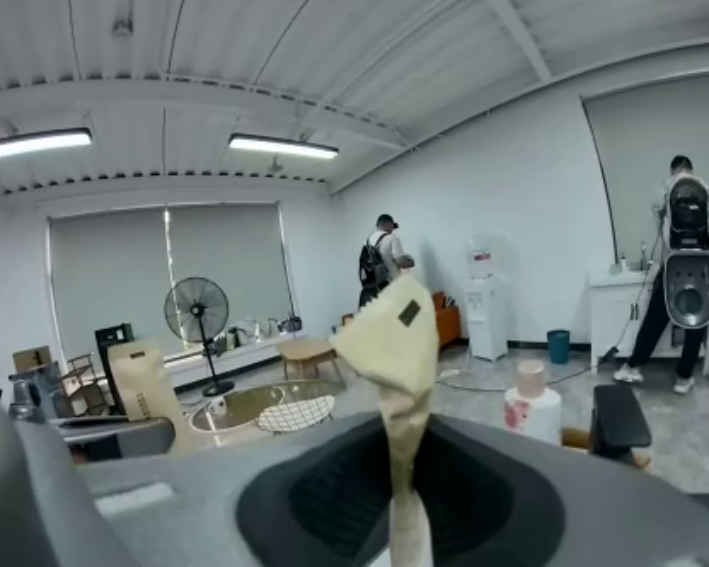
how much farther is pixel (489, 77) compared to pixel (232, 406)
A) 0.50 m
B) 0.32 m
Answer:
A
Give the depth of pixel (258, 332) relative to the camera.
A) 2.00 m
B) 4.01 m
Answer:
B
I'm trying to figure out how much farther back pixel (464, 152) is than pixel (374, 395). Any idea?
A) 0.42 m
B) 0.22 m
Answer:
A
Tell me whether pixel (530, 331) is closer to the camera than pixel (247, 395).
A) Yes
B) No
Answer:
B
